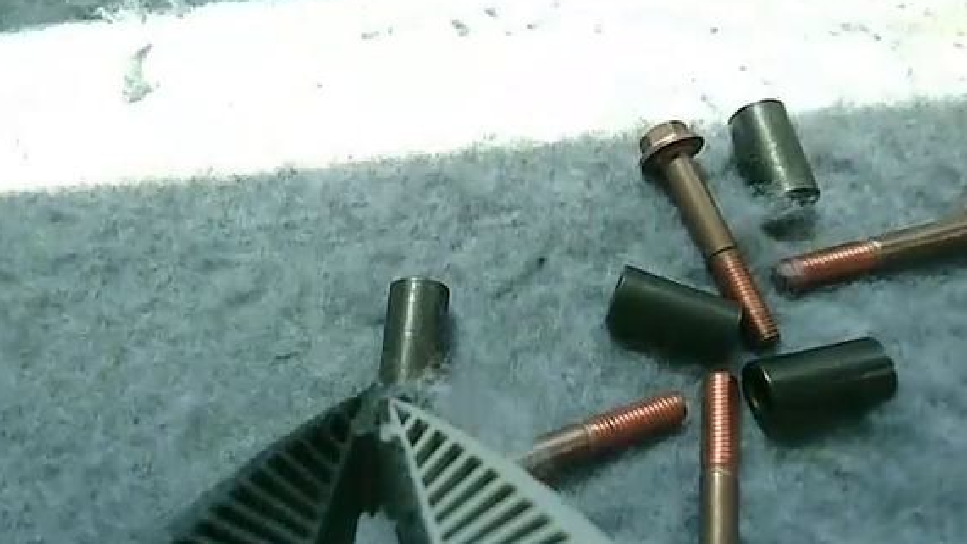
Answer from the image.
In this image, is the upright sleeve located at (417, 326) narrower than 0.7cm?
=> no
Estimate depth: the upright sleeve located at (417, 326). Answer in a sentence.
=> It's about 21.5cm away.
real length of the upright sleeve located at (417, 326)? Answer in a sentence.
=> It's about 3.0cm long.
